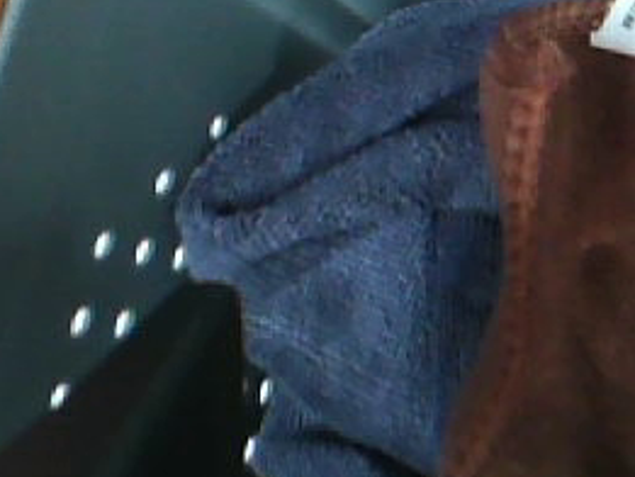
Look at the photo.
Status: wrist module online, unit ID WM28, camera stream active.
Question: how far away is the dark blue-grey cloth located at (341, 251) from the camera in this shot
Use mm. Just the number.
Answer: 192

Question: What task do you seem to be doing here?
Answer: I seem to be handling or sorting cloths, perhaps laundry, in a dark container with holes.

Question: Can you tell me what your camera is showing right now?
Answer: A crumpled blue cloth and a reddish-brown cloth with a stitched edge and a white tag lie on a dark surface dotted with small bright holes.

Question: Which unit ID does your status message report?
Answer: Unit ID WM28.

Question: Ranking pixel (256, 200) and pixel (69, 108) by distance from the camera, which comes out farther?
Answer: pixel (256, 200)

